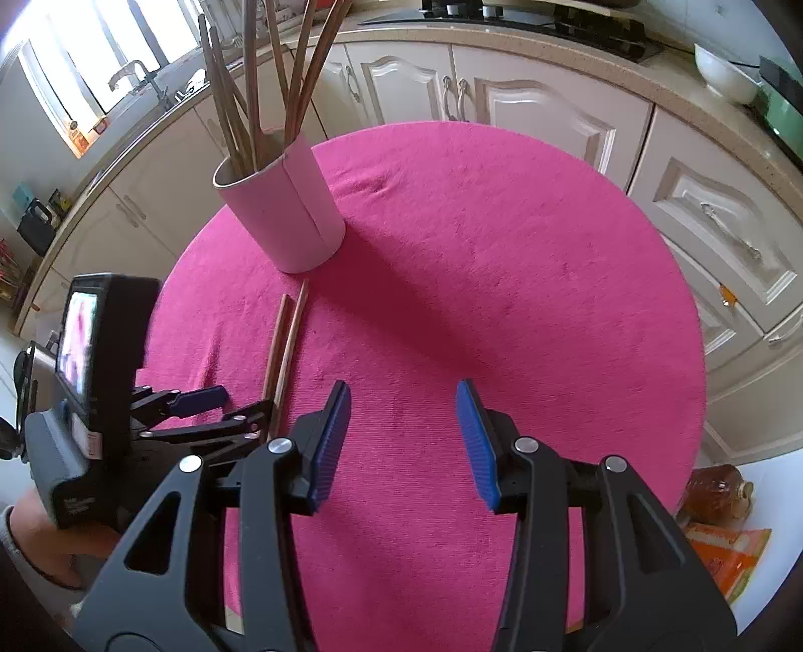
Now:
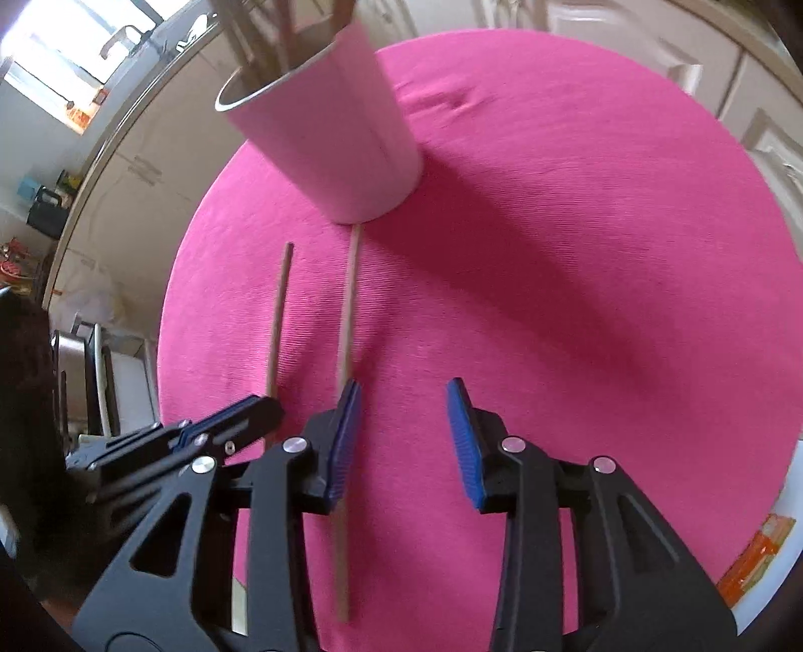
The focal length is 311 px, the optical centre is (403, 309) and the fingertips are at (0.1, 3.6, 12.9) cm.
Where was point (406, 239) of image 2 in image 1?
[329, 286]
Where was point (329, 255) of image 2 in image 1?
[277, 295]
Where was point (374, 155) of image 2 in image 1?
[307, 227]
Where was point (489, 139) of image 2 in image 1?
[393, 215]
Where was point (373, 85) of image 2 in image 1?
[311, 184]
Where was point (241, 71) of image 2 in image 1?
[230, 158]
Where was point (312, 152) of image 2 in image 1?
[268, 223]
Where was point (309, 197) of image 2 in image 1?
[267, 253]
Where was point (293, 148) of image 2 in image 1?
[257, 218]
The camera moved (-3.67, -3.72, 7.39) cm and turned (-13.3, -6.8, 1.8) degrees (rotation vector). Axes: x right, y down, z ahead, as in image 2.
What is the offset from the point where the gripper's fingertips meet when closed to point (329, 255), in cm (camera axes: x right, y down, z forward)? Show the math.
In image 1: (277, 295)
Lens distortion: small
With the camera's turn undone = (277, 295) rotated by (13.3, 6.8, -1.8) degrees = (313, 226)
Parallax in y = 226 - 255 = -29 px
Pixels from centre = 226 - 309 = -83 px
Depth = (focal length * move down - pixels from centre * move ahead) / parallax = (311 * (-3.72) - (-83) * 7.39) / (-29) = (-1156.92 - (-613.37)) / (-29) = -543.55 / (-29) = 18.7 cm
Right of the camera ≈ -4.7 cm
Down from the camera ≈ -3.4 cm
From the fingertips = (right, down, depth) - fingertips = (-4.7, -3.4, 18.7) - (0.1, 3.6, 12.9) = (-4.8, -7.0, 5.8) cm
Between the fingers? no
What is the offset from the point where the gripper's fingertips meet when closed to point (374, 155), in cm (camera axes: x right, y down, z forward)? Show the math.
In image 1: (307, 227)
Lens distortion: too large to triangulate
Depth by eye ≈ 14.3 cm
Right of the camera ≈ -1.5 cm
Down from the camera ≈ -7.8 cm
From the fingertips = (right, down, depth) - fingertips = (-1.5, -7.8, 14.3) - (0.1, 3.6, 12.9) = (-1.6, -11.4, 1.4) cm
Between the fingers? no
